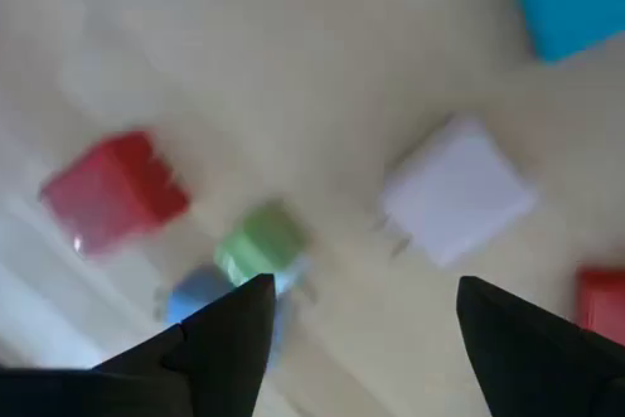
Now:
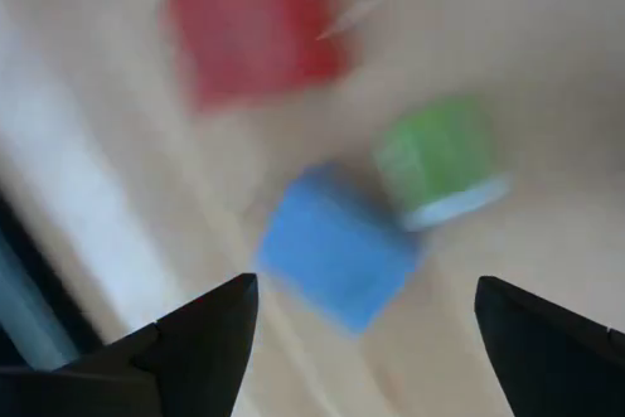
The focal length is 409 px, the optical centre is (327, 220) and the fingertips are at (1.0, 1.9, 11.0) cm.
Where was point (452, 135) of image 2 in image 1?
[269, 231]
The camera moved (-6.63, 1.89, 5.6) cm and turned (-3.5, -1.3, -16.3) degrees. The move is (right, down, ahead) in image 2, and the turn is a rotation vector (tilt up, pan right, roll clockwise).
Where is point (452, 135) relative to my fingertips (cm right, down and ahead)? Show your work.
In image 1: (269, 231)
Lens distortion: small
Without the rotation = (269, 231) rotated by (3.5, 1.3, 16.3) degrees = (281, 191)
Disparity in x = 281 − 452 = -171 px
Pixels from centre = 281 − 327 = -46 px
Depth = (focal length × move right − pixels from centre × move ahead) / disparity = (409 × (-6.63) − (-46) × 5.6) / (-171) = (-2711.67 − (-257.6)) / (-171) = -2454.07 / (-171) = 14.4 cm
Right of the camera = (x − centre x) × depth / focal length = (452 − 327) × 14.4 / 409 = 4.4 cm
Down from the camera = (y − centre y) × depth / focal length = (135 − 220) × 14.4 / 409 = -3.0 cm
From the fingertips = (right, down, depth) − fingertips = (4.4, -3.0, 14.4) − (1.0, 1.9, 11.0) = (3.4, -4.9, 3.4) cm
Between the fingers? no
